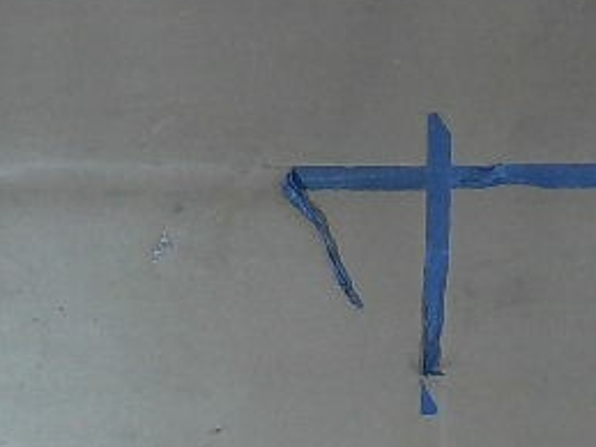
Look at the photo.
Prompt: What's the camera depth reading for point (341, 355)? Reply in plain English.
Response: 45.9 centimetres or so.

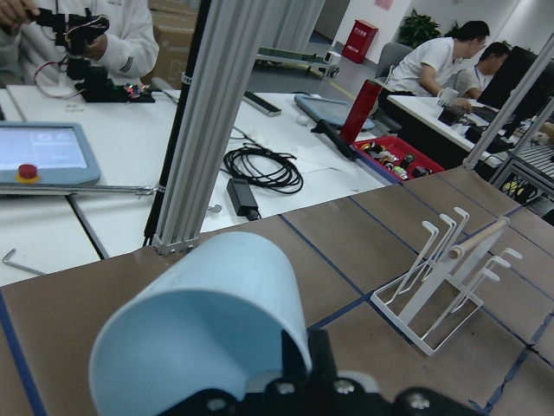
Prompt: What's the camera depth reading for point (135, 323)? Reply in plain English.
Response: 17.0 centimetres or so.

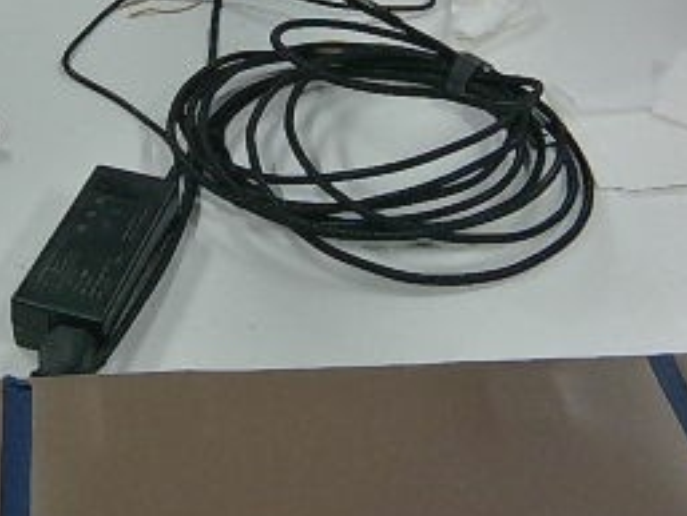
Prompt: What's the camera depth reading for point (453, 215)? Reply in plain English.
Response: 64.4 centimetres or so.

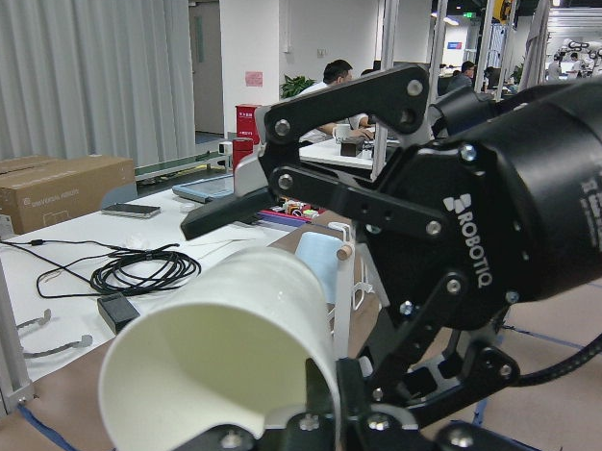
Prompt: What's the camera depth reading for point (489, 105)? Reply in plain English.
Response: 22.4 centimetres or so.

